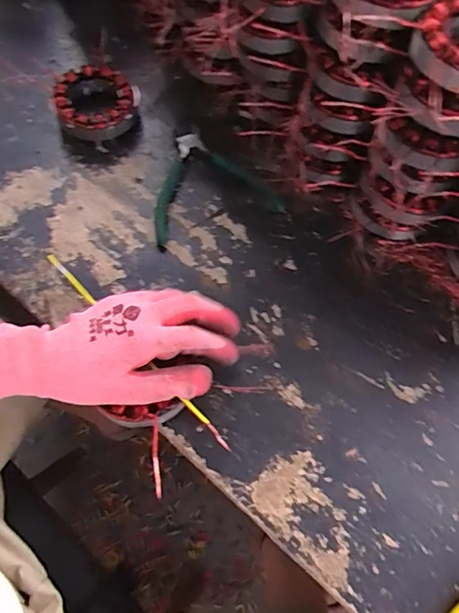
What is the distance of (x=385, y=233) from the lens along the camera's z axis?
0.46 m

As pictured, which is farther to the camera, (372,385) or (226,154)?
(226,154)

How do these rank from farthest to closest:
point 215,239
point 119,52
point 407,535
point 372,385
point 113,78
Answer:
point 119,52 → point 113,78 → point 215,239 → point 372,385 → point 407,535

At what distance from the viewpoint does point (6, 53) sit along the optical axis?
0.55 meters

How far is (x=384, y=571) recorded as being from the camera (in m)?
0.36

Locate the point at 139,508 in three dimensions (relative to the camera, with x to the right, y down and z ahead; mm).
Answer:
(-165, 372, 897)

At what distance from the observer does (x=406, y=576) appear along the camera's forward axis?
0.36 metres

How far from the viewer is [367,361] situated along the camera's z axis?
16.74 inches

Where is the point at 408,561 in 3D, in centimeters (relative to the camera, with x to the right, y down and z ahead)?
(13.7, 19.4, 36.3)

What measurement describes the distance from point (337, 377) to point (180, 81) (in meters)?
0.39

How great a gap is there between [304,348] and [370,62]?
0.810ft

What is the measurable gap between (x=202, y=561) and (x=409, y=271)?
0.67 m

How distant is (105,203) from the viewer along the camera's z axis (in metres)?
0.49

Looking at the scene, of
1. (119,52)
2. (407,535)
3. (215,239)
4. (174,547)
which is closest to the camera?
(407,535)

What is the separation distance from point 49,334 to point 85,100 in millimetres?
337

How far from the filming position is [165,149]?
0.52 meters

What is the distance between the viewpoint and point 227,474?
1.265ft

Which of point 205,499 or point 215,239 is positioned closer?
point 215,239

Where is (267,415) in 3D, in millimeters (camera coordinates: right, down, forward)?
(33, 92, 404)

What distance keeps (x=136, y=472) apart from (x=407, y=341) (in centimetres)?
65.7

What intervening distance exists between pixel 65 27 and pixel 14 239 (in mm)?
319

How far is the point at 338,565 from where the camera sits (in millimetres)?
361

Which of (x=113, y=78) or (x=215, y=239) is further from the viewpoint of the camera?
(x=113, y=78)
